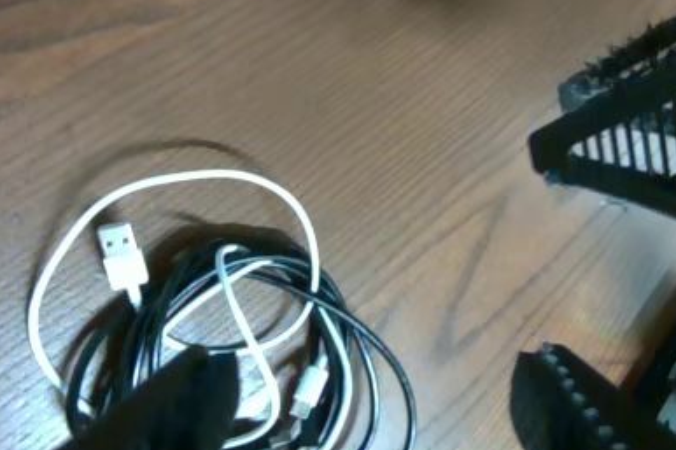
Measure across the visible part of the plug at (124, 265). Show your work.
Physical span: about 3.4 cm
Opposite edges: (112, 224), (136, 305)
Span in the image = sqrt((136 - 112)^2 + (305 - 224)^2) = 84 px
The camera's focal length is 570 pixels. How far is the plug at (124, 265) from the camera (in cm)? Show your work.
Distance = focal length * physical span / span in the image = 570 * 3.4 / 84 = 23.1 cm
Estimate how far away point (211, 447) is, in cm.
9.3
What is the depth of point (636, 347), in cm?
44.3
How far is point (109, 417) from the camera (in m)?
0.068
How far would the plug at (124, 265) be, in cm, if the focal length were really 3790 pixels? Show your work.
Distance = focal length * physical span / span in the image = 3790 * 3.4 / 84 = 153.4 cm
